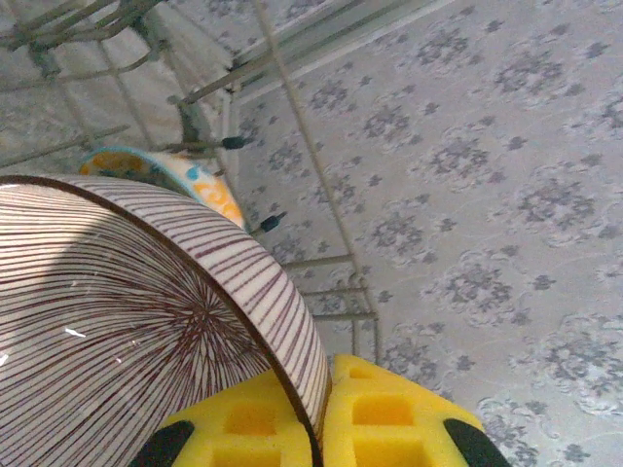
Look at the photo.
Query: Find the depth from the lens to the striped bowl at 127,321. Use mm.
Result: About 128 mm
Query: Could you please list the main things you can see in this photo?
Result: There are two yellow gripper fingers, a bowl with dark lines, another dish with an orange and blue pattern, a wire rack and a floral-patterned backdrop.
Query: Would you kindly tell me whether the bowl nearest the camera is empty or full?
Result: It looks empty.
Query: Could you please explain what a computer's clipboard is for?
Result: It temporarily holds text, images or files that you copy or cut so that you can paste them elsewhere.
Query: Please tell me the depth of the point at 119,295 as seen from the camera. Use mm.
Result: About 124 mm
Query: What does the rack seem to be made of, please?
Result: The rack seems to be made of metal wire.
